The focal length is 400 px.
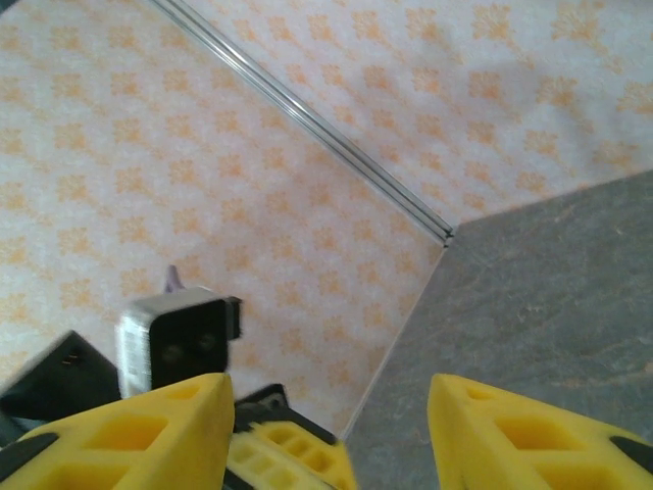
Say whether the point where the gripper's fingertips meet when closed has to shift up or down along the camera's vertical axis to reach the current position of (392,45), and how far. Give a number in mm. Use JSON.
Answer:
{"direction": "up", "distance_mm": 332}

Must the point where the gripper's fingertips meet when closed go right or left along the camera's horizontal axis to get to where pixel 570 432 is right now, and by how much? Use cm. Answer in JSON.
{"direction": "right", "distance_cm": 3.9}

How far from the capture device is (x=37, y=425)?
0.667 ft

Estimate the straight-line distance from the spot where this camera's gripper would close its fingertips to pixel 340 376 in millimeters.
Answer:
772

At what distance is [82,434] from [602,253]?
1.892ft

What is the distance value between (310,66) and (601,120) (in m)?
0.483

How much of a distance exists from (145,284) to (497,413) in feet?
2.455

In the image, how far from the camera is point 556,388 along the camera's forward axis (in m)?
0.432

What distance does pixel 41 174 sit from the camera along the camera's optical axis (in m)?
0.688

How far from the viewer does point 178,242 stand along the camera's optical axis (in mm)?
751

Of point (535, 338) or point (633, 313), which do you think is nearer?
point (633, 313)

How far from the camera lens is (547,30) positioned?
0.461m

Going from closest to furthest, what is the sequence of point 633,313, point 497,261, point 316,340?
point 633,313, point 497,261, point 316,340

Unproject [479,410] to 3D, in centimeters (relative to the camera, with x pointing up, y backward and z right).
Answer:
(-3.1, -7.2, 2.7)

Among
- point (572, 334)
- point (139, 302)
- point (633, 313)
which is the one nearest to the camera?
point (139, 302)

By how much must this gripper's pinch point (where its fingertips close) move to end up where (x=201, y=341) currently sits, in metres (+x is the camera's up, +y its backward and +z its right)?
(-0.011, -0.092, -0.060)

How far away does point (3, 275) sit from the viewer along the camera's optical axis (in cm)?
65.1

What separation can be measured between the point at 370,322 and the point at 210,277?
34.9 cm

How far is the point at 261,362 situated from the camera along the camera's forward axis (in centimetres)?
77.5

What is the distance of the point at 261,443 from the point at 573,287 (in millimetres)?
476

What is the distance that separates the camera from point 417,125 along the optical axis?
0.714 m

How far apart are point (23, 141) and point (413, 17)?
26.59 inches

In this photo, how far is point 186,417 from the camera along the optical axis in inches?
2.72

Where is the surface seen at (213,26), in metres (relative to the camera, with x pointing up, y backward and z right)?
(0.436, -0.800, -0.236)

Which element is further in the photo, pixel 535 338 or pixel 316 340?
pixel 316 340

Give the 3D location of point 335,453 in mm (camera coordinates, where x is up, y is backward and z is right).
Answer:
(-87, -162, 2)

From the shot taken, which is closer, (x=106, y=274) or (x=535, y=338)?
(x=535, y=338)
